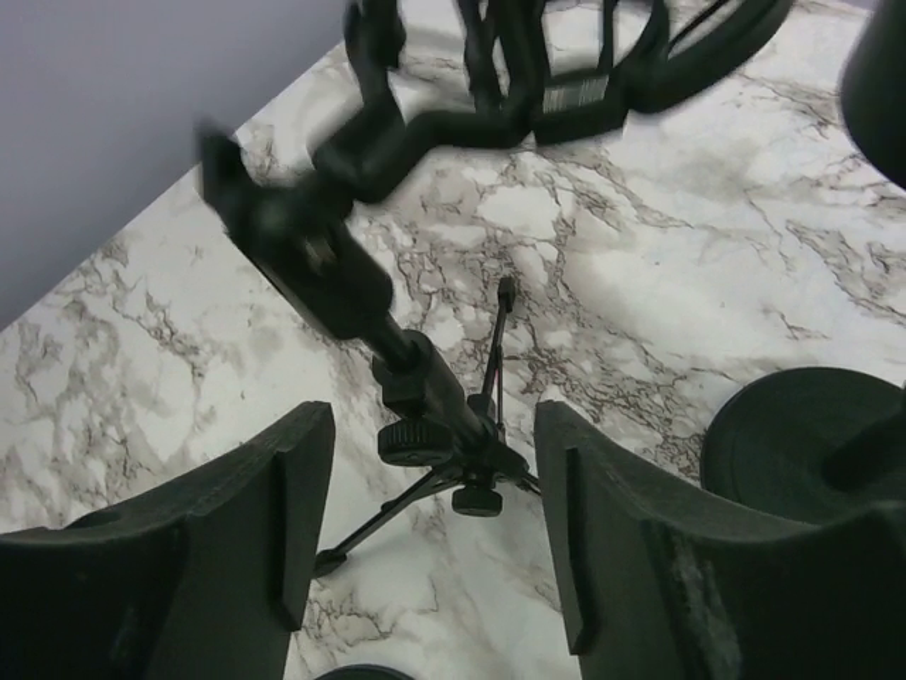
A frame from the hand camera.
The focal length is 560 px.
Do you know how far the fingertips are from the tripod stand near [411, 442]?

0.015 m

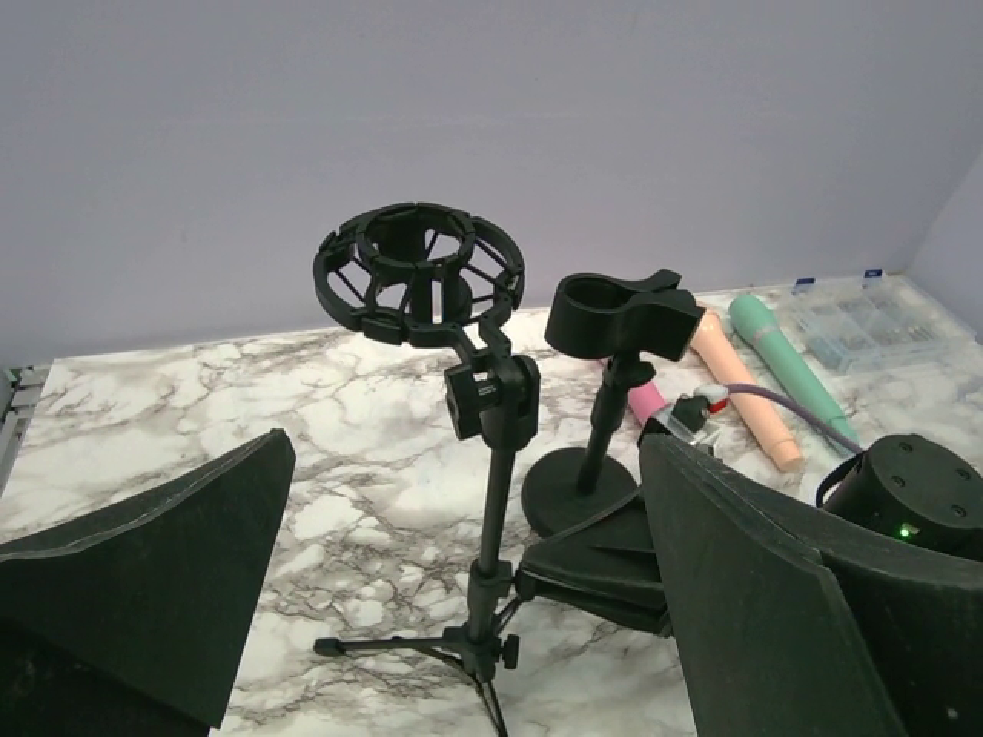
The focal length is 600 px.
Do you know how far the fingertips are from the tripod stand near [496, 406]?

0.080 m

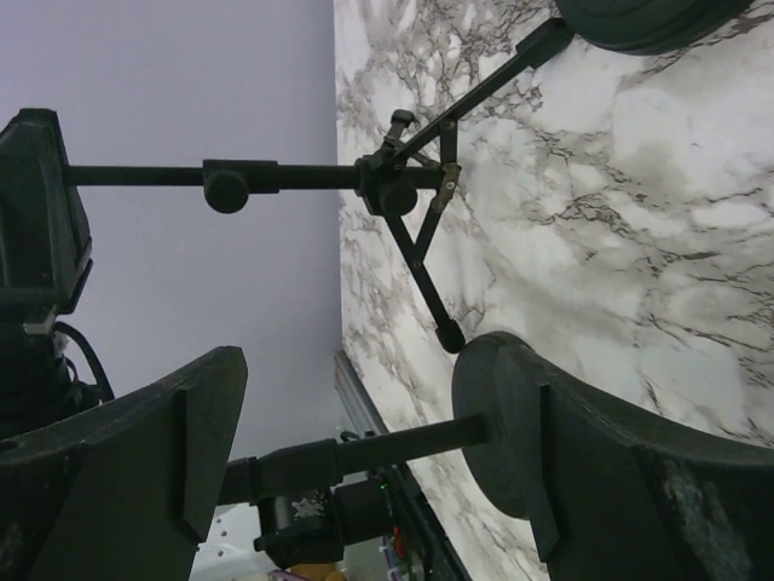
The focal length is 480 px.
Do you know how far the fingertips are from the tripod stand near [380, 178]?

0.155 m

